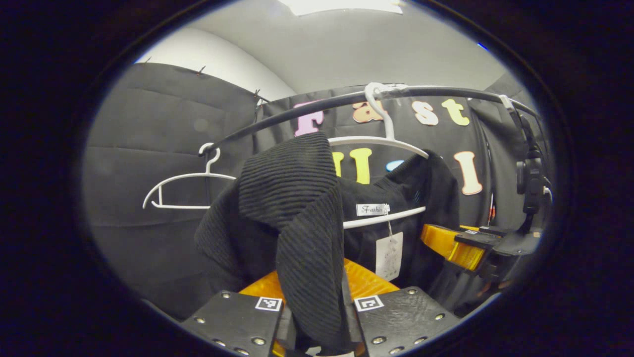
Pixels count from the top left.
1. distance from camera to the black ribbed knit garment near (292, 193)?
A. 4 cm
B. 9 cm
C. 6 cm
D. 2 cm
B
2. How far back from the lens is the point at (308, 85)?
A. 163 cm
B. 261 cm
B
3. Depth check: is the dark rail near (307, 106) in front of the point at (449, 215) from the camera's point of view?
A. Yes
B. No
B
